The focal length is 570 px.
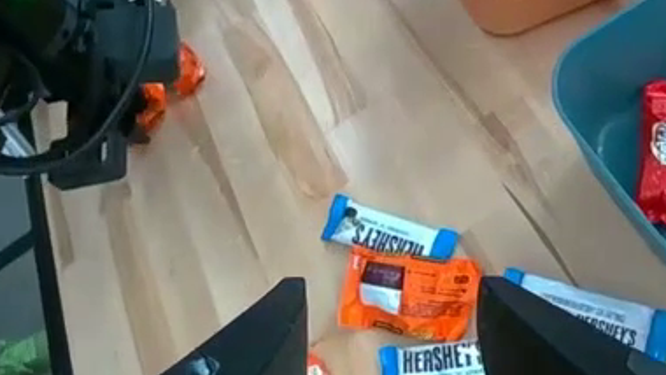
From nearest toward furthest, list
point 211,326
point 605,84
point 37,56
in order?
point 605,84, point 37,56, point 211,326

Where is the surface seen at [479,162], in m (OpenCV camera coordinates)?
(0.098, -0.017, 0.377)

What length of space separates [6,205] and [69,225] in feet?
5.819

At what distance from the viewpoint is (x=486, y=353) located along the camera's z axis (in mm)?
99

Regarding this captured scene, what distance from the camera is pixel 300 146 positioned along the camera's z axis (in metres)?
0.448

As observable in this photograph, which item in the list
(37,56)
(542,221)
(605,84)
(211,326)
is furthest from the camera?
(211,326)

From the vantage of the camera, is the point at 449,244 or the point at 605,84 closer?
the point at 605,84

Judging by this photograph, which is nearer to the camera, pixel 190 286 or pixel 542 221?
pixel 542 221

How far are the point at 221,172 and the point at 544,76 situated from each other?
259 millimetres

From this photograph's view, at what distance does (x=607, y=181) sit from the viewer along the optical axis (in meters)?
0.270

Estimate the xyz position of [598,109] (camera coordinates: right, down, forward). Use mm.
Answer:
(156, -46, 330)

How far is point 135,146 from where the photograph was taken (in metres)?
0.534

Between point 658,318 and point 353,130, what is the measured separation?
0.783 feet

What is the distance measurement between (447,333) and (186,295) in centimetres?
21.0

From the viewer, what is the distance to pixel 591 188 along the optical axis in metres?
0.338

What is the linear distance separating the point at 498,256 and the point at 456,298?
38 mm

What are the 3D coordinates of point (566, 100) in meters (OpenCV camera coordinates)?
(0.123, -0.046, 0.296)

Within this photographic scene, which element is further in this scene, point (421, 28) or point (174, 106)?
point (174, 106)

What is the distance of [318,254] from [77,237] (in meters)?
0.249

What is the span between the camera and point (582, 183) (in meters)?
0.342

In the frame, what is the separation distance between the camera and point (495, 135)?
14.92 inches

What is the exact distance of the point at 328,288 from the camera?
38.9cm

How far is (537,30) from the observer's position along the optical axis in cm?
39.5
